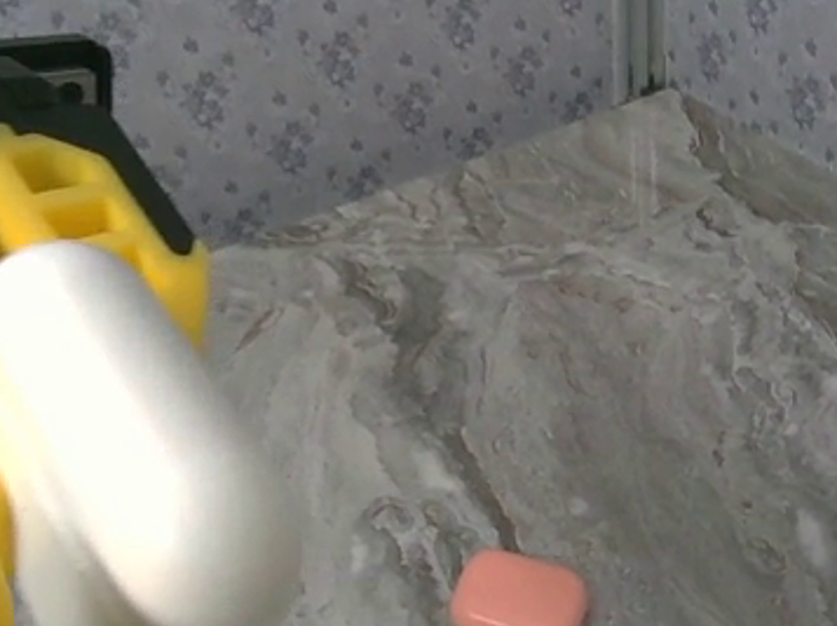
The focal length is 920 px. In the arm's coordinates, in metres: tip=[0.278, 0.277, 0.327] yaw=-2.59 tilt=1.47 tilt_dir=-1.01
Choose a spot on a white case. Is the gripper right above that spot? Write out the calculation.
White case: pixel (155, 519)
Where the gripper would land: below the image
Error right in the image: about -0.031 m
Error up in the image: about 0.004 m
Image right, in the arm's axes = (cos(yaw), sin(yaw)) = (cos(-2.59), sin(-2.59)) = (-0.852, -0.524)
Image up, in the arm's axes = (-sin(yaw), cos(yaw)) = (0.524, -0.852)
Move = error right * image right + error up * image up = -0.031 * (-0.852, -0.524) + 0.004 * (0.524, -0.852) = (0.029, 0.013) m
Goal = tip + move = (0.278, 0.277) + (0.029, 0.013) = (0.307, 0.290) m
Distance to move = sqrt(0.029^2 + 0.013^2) = 0.032 m
Lined up (within 0.02 m)? 0.032 >= 0.02, so no
